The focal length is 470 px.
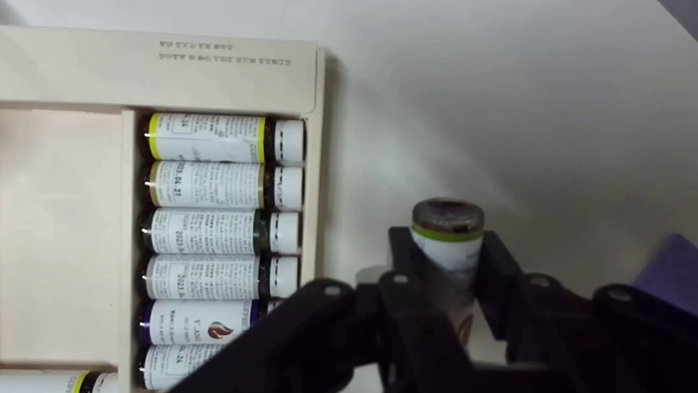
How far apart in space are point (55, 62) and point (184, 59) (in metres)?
0.060

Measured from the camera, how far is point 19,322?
0.262 meters

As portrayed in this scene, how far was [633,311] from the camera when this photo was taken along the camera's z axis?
112mm

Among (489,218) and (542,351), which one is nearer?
(542,351)

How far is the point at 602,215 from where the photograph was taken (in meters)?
0.278

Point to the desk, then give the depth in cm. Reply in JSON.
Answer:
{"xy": [524, 90], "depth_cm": 27.1}

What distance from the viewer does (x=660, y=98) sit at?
27.6 cm

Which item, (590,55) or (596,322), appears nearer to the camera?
(596,322)

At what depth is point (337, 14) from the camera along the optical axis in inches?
10.39

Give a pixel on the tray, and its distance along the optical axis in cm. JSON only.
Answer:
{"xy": [106, 71], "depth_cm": 23.2}

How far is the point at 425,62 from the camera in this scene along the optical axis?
26.8 cm

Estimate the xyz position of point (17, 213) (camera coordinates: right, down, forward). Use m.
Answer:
(-0.179, 0.009, 0.259)

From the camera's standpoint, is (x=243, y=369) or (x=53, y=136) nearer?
(x=243, y=369)

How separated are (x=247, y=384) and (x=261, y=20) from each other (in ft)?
0.722

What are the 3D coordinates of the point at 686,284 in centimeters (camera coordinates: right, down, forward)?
(20.6, 5.3, 28.2)

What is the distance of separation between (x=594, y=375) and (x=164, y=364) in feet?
0.722

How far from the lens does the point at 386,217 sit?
0.272 meters

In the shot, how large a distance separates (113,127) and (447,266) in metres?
0.199

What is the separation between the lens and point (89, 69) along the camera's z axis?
0.232m

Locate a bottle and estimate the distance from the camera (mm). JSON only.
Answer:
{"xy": [450, 255], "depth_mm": 152}
